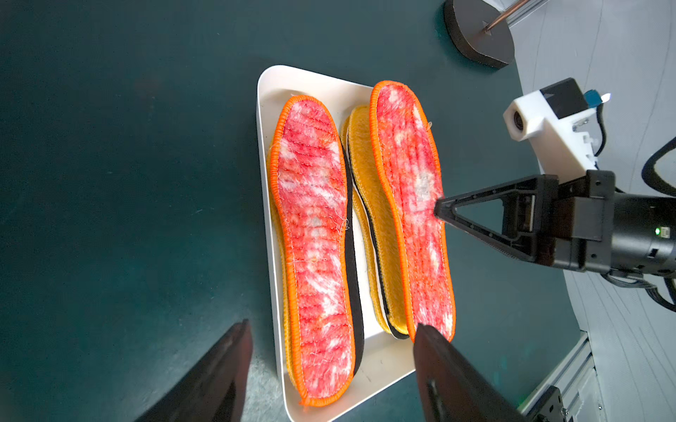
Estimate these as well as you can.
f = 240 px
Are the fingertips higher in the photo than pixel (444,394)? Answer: yes
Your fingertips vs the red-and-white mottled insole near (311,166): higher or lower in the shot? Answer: lower
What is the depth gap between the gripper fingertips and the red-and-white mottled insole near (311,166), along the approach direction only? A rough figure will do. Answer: 13 centimeters
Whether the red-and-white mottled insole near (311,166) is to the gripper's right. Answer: no
